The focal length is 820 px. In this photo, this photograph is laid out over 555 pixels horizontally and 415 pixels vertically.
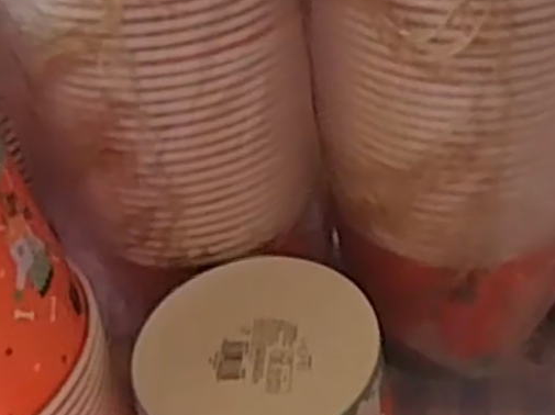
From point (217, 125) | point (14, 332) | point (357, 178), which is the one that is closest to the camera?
point (14, 332)

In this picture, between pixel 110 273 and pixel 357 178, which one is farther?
pixel 110 273

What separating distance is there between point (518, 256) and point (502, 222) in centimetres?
2.6

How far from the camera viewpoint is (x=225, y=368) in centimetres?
45.3

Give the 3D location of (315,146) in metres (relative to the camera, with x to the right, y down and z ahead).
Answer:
(0.023, -0.037, 0.493)

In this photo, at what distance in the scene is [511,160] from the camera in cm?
43.4

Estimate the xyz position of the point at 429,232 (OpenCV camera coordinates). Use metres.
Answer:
(0.085, 0.014, 0.460)

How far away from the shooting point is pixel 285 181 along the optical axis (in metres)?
0.49

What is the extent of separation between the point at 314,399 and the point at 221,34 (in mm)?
189

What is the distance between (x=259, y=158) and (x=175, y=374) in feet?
0.40

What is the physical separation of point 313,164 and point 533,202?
13.3 cm

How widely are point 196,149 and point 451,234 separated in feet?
0.48

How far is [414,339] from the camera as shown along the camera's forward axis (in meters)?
0.55

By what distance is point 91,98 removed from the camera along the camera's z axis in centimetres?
43.5

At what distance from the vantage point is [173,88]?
418mm

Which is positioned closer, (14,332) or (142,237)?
(14,332)

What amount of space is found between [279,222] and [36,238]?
5.77 inches

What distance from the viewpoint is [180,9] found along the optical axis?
392 mm

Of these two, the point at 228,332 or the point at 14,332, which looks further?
the point at 228,332

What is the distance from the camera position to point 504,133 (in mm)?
422

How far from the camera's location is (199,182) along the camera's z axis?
46.2 cm

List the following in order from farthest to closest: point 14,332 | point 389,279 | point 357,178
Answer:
point 389,279, point 357,178, point 14,332

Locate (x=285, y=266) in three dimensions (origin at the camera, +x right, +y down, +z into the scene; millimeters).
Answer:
(5, 35, 504)
